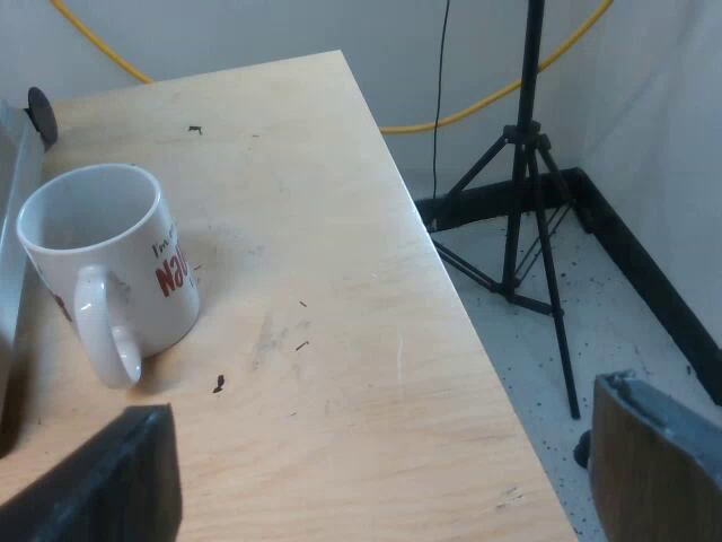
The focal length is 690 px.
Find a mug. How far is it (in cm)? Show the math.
Position in the image: (107, 265)
Edge pixels: (66, 173), (167, 348)
Apparent size = sqrt((167 - 66)**2 + (348 - 173)**2) = 202 px
Actual size ~ 12.3 cm
Depth = focal length * actual size / apparent size = 690 * 12.3 / 202 = 42.0 cm
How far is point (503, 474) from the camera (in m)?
0.366
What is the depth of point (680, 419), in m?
0.089
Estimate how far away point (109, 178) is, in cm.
43.0
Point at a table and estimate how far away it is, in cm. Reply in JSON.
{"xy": [339, 339], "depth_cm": 44.1}
